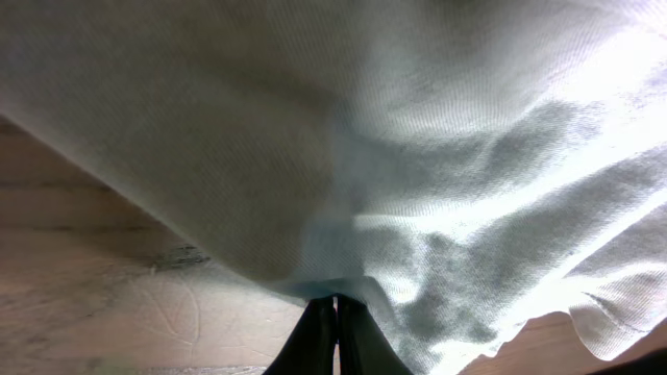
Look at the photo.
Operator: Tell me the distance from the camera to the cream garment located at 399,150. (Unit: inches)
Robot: 2.7
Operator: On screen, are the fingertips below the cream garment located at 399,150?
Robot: yes
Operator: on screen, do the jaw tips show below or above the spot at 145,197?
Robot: below
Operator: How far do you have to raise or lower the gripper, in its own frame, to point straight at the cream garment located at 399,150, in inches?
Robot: 1.9 up
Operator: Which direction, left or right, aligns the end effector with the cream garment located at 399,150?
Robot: right
